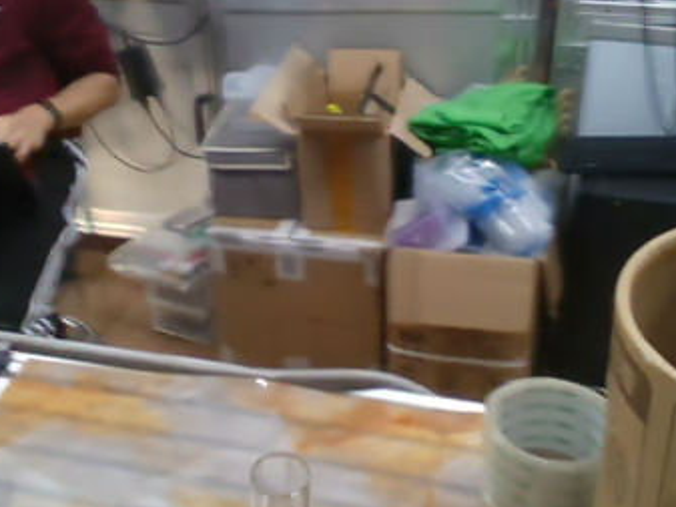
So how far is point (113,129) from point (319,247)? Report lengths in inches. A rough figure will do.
32 in
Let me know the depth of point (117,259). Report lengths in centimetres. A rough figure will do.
218 cm
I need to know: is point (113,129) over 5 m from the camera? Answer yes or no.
no
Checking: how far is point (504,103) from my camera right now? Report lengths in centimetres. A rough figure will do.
183 cm
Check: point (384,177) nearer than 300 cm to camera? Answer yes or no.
yes
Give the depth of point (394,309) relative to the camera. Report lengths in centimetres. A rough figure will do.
181 cm
